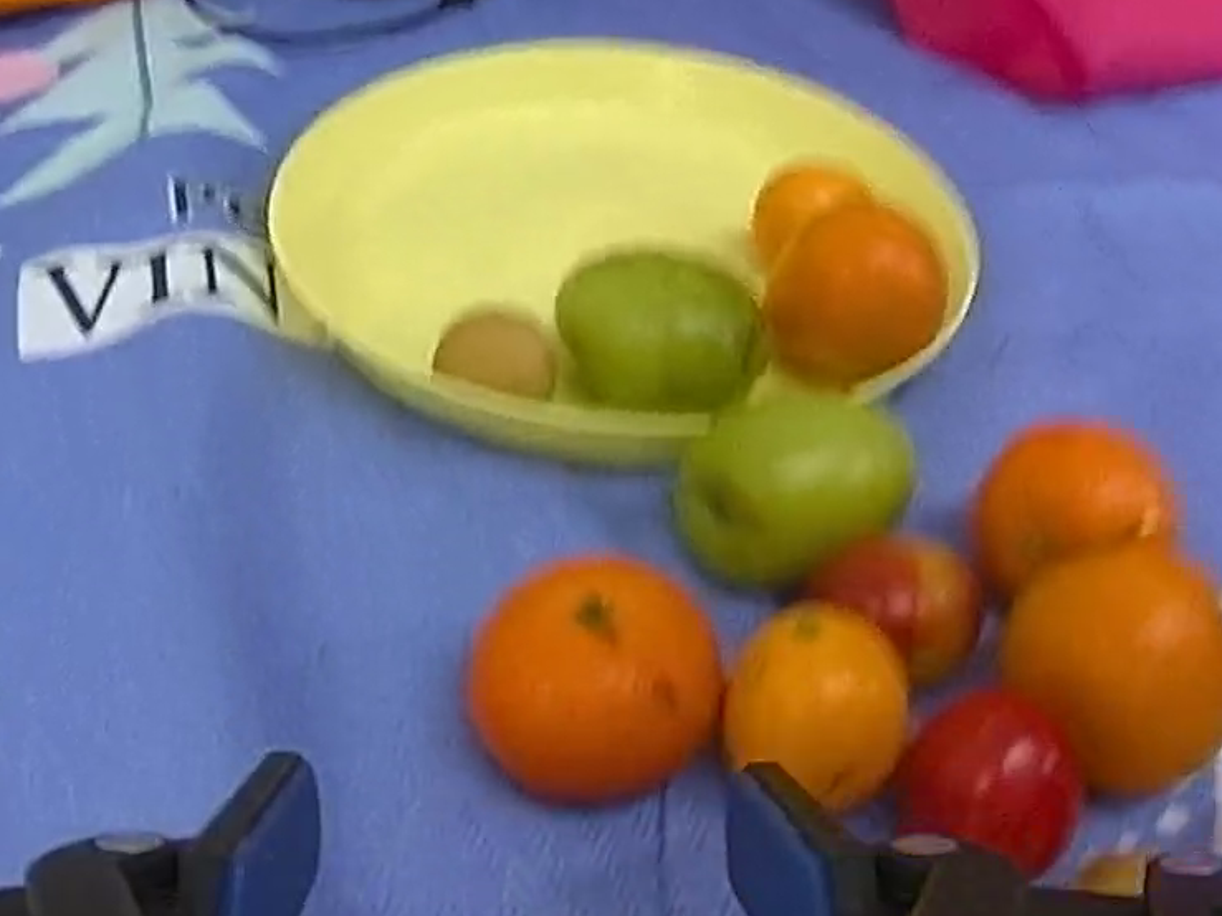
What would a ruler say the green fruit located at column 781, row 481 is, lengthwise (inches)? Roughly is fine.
2
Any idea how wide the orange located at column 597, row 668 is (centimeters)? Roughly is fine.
4
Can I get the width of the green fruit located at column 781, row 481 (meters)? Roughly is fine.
0.03
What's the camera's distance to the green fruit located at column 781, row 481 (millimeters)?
218
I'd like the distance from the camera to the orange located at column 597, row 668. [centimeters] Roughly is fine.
18
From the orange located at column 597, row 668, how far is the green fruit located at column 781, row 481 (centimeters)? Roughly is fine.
6
